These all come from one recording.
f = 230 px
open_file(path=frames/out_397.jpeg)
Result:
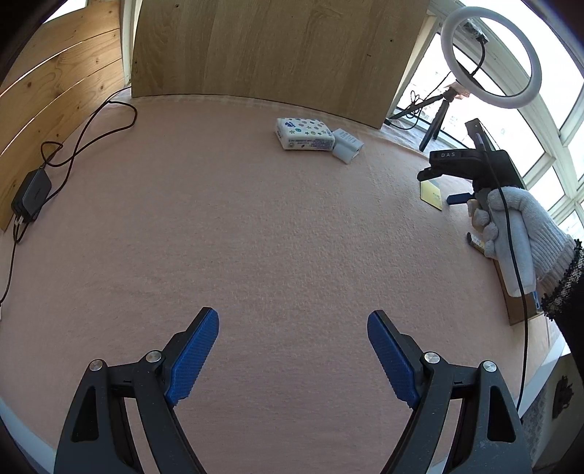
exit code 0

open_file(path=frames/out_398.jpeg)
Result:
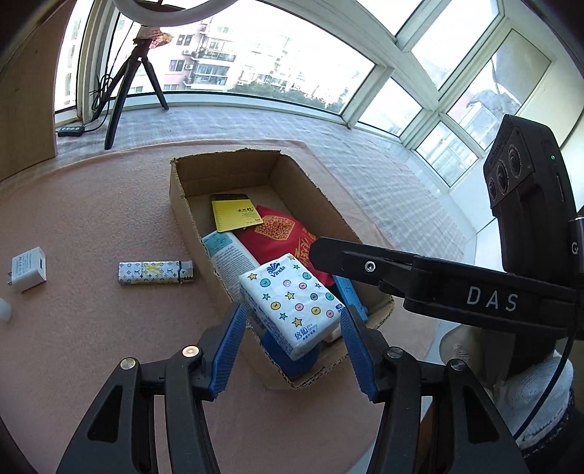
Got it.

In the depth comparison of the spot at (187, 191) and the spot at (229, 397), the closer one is the spot at (229, 397).
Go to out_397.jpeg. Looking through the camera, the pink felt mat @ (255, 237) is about twenty-one centimetres away.
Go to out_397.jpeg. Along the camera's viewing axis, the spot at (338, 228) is twenty-four centimetres out.
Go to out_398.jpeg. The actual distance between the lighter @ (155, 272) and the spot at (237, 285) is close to nine centimetres.
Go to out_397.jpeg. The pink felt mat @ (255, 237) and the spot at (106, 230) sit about sixteen centimetres from each other.
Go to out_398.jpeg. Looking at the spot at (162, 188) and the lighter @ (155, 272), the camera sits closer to the lighter @ (155, 272).
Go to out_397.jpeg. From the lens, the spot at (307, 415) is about fourteen centimetres away.
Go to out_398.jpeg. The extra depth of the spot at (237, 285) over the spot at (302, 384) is five centimetres.
